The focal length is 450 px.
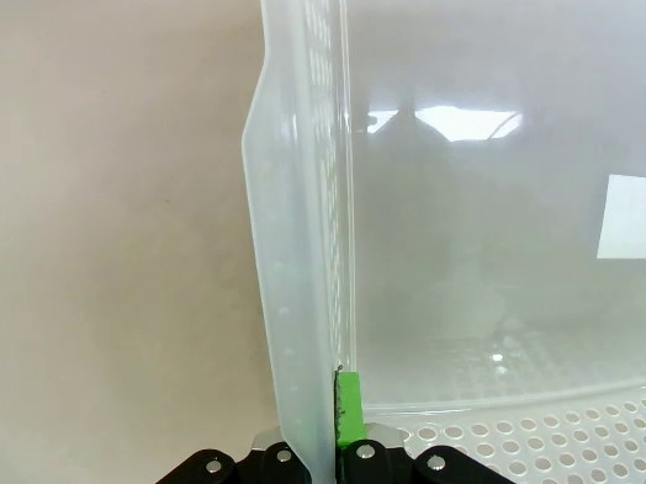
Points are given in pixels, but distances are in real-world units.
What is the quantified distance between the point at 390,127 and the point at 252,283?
0.08 meters

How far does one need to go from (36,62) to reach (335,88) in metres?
0.13

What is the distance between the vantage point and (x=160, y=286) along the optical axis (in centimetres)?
18.7

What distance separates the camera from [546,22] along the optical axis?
0.13 m

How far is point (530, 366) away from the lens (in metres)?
0.18

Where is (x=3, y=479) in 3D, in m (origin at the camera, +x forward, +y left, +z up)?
(0.271, 0.273, -0.198)

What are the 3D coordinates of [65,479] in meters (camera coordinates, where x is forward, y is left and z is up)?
(0.253, 0.186, -0.169)

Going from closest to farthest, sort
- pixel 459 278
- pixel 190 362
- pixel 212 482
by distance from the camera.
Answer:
pixel 212 482 → pixel 459 278 → pixel 190 362

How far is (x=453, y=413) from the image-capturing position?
0.19 m

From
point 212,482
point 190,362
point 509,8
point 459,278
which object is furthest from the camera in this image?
point 190,362

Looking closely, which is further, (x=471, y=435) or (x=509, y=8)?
(x=471, y=435)

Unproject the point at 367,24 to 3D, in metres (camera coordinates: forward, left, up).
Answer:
(0.138, -0.015, 0.073)

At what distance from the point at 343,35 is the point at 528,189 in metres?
0.09

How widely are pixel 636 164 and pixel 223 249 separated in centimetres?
17.2

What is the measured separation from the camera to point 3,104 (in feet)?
0.53

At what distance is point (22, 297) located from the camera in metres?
0.20

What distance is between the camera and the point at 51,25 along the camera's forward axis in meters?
0.15

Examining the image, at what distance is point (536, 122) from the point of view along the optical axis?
14.5cm

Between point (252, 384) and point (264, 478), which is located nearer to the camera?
point (264, 478)

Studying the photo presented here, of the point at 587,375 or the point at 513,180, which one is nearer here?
the point at 513,180

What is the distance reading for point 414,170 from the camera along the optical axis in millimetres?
154

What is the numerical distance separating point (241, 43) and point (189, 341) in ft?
0.43

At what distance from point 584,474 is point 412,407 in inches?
3.36
